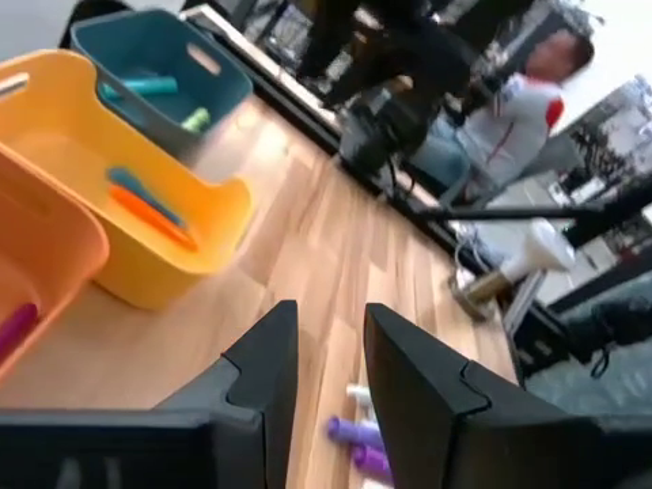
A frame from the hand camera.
From this vantage point, how far off is pixel (136,48)? Use cm. Digits only.
Answer: 50.4
Does pixel (466,406) sit beyond the 9 centimetres mark from the camera?
Answer: no
Using depth, how far is pixel (136,48) from pixel (208,330)? Use cm. Digits only.
Answer: 35.3
For this photo, is pixel (613,69) or pixel (208,330) closer to the camera?
Answer: pixel (208,330)
how about pixel (101,326), is it farther than 13 centimetres from the camera
Answer: yes
Camera-to-pixel (106,30) range? Use cm. Digits only.
Answer: 42.4
If I'm looking through this camera, how far away is pixel (72,211)? Use cm. Digits only.
Answer: 26.2
